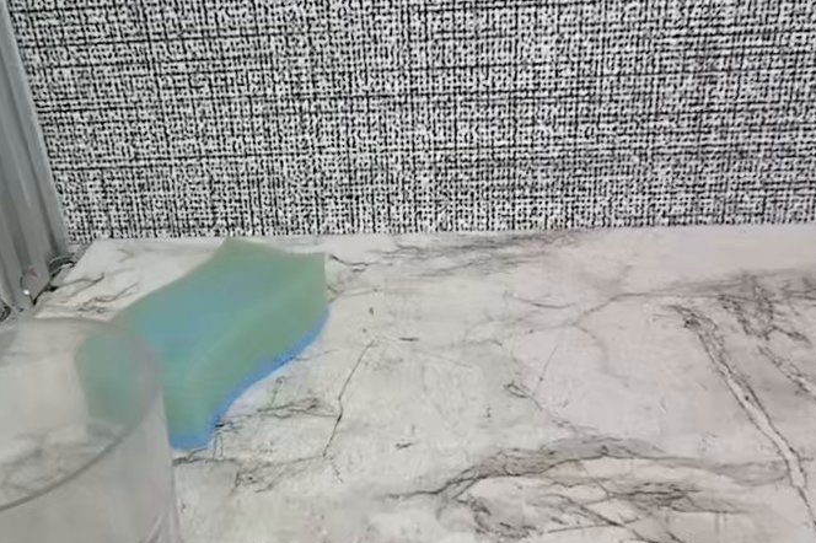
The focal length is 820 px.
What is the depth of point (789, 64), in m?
0.467
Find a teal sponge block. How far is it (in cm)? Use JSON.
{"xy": [232, 317], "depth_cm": 35.9}
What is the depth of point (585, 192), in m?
0.507
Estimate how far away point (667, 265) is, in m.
0.434
